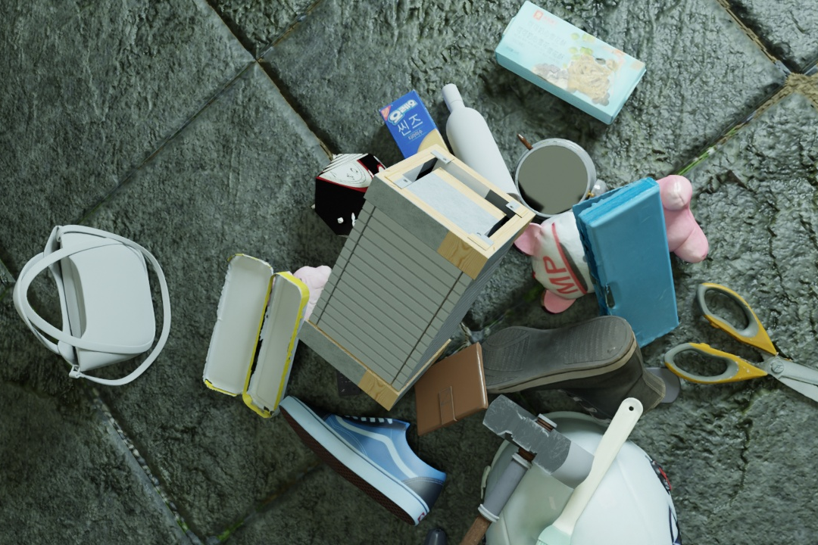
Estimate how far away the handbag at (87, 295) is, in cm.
90.8
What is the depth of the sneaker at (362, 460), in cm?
91.8
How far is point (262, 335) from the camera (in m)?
0.91
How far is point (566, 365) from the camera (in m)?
0.80
